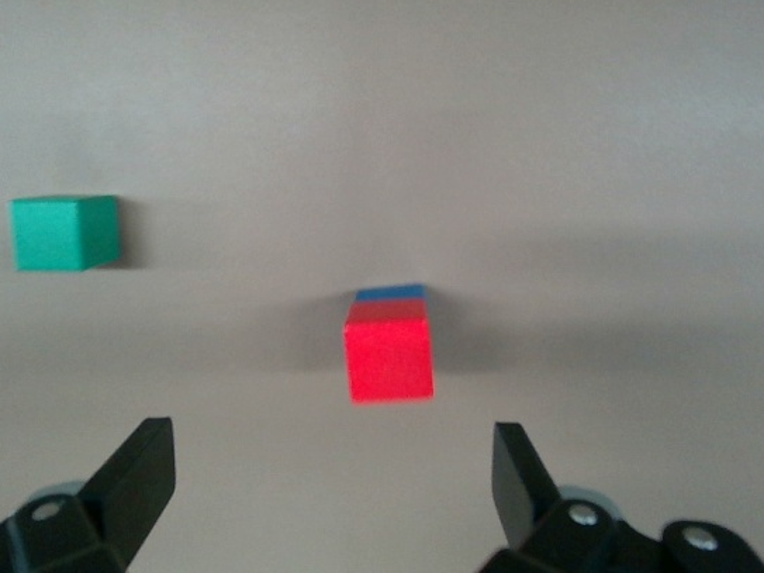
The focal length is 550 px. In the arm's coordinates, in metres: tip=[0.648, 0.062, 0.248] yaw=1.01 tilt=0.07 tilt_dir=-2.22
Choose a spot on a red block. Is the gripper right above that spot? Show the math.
Red block: at (386, 332)
Where the gripper would land: (379, 281)
Error right in the image ~ 0.008 m
Error up in the image ~ -0.011 m
Image right, in the arm's axes = (cos(yaw), sin(yaw)) = (cos(1.01), sin(1.01)) = (0.532, 0.847)
Image up, in the arm's axes = (-sin(yaw), cos(yaw)) = (-0.847, 0.532)
Move = error right * image right + error up * image up = 0.008 * (0.532, 0.847) + (-0.011) * (-0.847, 0.532) = (0.014, 0.001) m
New position = tip + move = (0.648, 0.062) + (0.014, 0.001) = (0.662, 0.063) m
Length of the move = sqrt(0.014**2 + 0.001**2) = 0.014 m
Lined up (within 0.02 m)? 0.014 < 0.02, so yes
